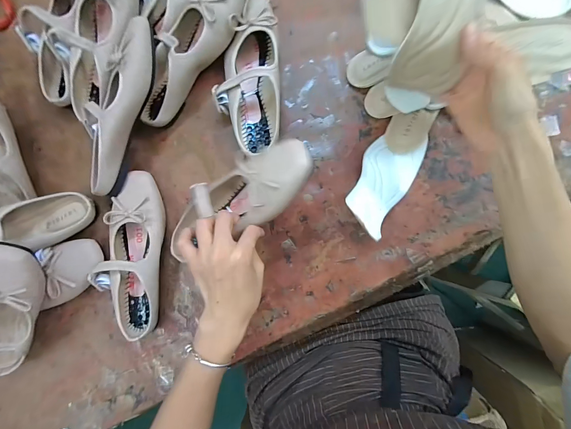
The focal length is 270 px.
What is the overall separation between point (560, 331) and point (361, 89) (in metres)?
0.378

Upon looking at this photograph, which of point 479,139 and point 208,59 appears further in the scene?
point 208,59

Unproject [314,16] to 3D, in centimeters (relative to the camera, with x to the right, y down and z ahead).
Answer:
(4.7, -31.3, 43.8)

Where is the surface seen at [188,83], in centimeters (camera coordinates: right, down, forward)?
(-14.5, -19.4, 40.9)

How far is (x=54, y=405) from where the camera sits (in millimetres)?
450

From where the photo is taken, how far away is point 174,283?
430 mm

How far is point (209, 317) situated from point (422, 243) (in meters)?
0.309

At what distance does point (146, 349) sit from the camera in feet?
1.391

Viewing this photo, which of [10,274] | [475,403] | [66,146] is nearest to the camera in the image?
[10,274]

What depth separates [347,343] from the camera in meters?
0.437

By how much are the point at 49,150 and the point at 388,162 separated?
55.6 centimetres

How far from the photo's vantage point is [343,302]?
40.2cm

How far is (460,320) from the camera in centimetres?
104.6

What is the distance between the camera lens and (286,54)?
0.434m

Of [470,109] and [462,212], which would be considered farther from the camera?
[462,212]

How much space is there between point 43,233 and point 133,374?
26.1 centimetres

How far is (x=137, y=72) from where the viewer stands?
368 millimetres

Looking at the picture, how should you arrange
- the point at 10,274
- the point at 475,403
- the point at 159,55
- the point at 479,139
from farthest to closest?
the point at 475,403, the point at 159,55, the point at 10,274, the point at 479,139

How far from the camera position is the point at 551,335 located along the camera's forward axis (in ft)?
0.916

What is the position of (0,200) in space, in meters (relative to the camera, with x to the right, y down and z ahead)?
(-0.441, -0.022, 0.418)

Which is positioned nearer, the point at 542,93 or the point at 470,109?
the point at 470,109

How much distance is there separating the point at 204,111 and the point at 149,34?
0.384 feet

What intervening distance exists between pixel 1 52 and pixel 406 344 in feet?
2.776
